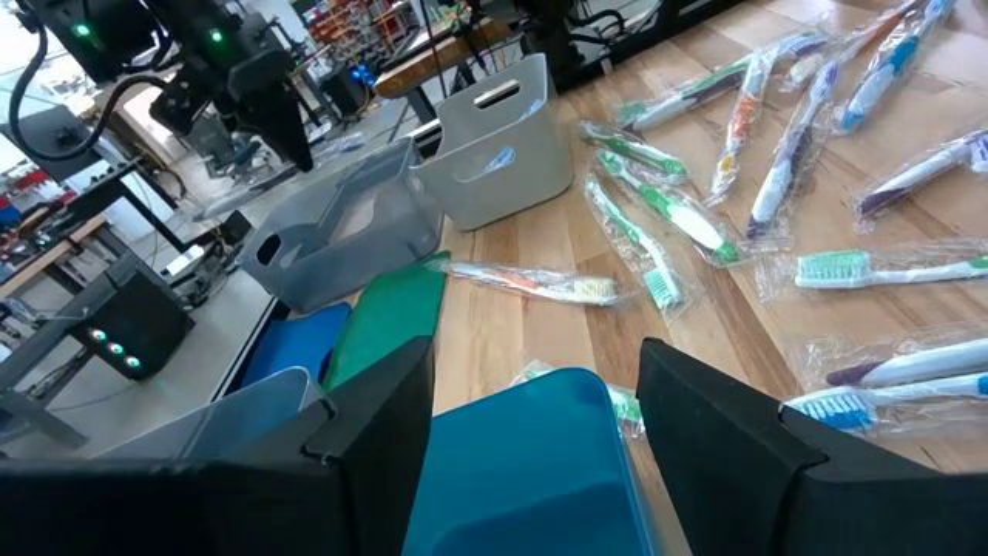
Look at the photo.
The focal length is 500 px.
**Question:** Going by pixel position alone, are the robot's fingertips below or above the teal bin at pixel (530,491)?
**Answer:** In the photo, the robot's fingertips are above the teal bin at pixel (530,491).

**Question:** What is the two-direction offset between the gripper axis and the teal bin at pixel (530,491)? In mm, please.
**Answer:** Shift 5 mm right and 117 mm down.

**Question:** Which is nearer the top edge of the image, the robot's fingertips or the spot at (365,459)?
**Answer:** The robot's fingertips are closer to the top edge than the spot at (365,459).

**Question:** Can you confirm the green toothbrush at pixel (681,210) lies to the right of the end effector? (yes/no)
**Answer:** yes

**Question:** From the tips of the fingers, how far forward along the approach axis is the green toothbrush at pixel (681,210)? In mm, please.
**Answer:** About 250 mm along the axis.

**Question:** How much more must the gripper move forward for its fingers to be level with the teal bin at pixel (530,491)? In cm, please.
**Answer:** Roughly 9.0 cm ahead of the tips.

